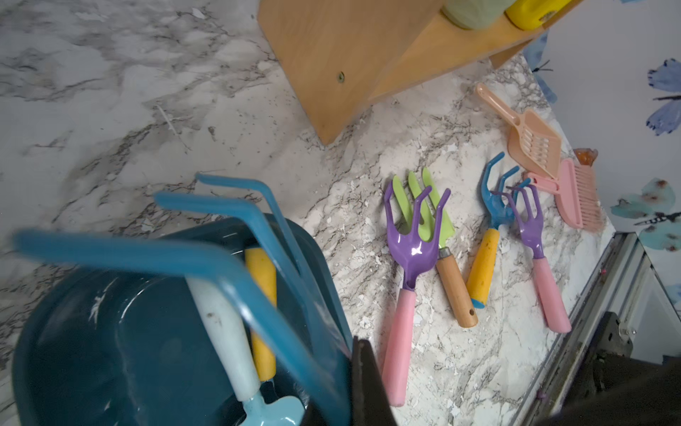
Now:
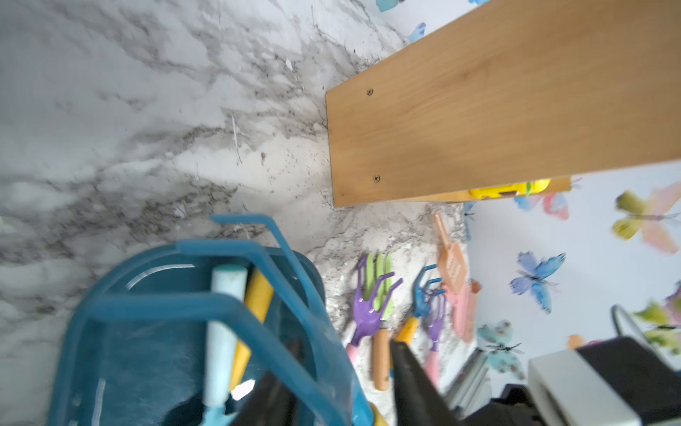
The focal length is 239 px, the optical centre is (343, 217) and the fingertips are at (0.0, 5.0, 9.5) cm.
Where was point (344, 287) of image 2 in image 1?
[375, 229]
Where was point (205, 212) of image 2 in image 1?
[173, 216]
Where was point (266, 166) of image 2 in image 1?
[220, 139]
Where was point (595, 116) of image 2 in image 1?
out of view
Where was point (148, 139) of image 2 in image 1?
[84, 172]
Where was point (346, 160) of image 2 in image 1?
[307, 81]
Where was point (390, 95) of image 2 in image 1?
out of view
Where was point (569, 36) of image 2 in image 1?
out of view
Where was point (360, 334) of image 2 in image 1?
[413, 274]
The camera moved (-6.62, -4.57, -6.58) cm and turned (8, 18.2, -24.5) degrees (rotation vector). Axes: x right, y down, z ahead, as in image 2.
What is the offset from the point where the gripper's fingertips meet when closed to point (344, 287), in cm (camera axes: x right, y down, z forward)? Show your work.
Match in image 1: (375, 229)
Lens distortion: small
Without the rotation = (375, 229) rotated by (-8, -18.2, 24.5) degrees = (285, 259)
Parallax in x = 285 - 344 = -59 px
Pixels from centre = 285 - 343 = -58 px
Depth = (focal length * move right - pixels from centre * move ahead) / parallax = (239 * (-6.62) - (-58) * (-6.58)) / (-59) = (-1582.18 - 381.64) / (-59) = -1963.82 / (-59) = 33.3 cm
Right of the camera ≈ 0.2 cm
Down from the camera ≈ 9.1 cm
From the fingertips = (right, down, depth) - fingertips = (0.2, 9.1, 33.3) - (0.0, 5.0, 9.5) = (0.2, 4.1, 23.8) cm
Would the fingertips close on that exact spot? no
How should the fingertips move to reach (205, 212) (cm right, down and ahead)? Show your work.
Match in image 1: (173, 216)
Lens distortion: small
Without the rotation = (173, 216) rotated by (-8, -18.2, 24.5) degrees = (42, 140)
Parallax in x = 42 - 205 = -163 px
Pixels from centre = 42 - 343 = -301 px
Depth = (focal length * move right - pixels from centre * move ahead) / parallax = (239 * (-6.62) - (-301) * (-6.58)) / (-163) = (-1582.18 - 1980.58) / (-163) = -3562.76 / (-163) = 21.9 cm
Right of the camera = (x - centre x) * depth / focal length = (205 - 343) * 21.9 / 239 = -12.6 cm
Down from the camera = (y - centre y) * depth / focal length = (212 - 217) * 21.9 / 239 = -0.5 cm
From the fingertips = (right, down, depth) - fingertips = (-12.6, -0.5, 21.9) - (0.0, 5.0, 9.5) = (-12.6, -5.5, 12.4) cm
Would the fingertips close on that exact spot? no
